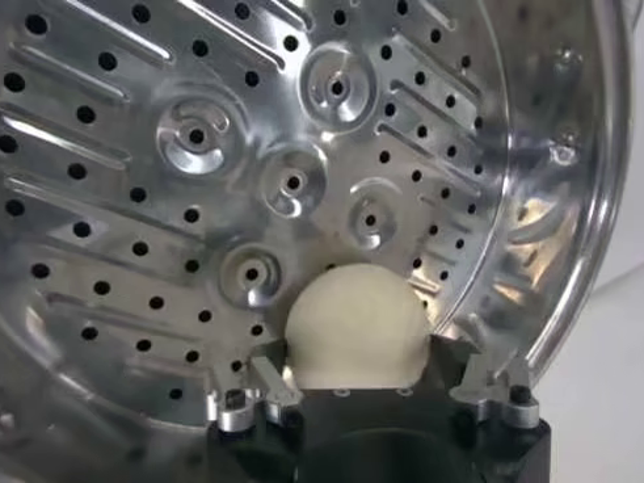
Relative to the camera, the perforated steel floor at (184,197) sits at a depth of 20 centimetres.
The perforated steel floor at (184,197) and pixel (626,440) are 48 centimetres apart.
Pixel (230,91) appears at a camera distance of 20 centimetres.
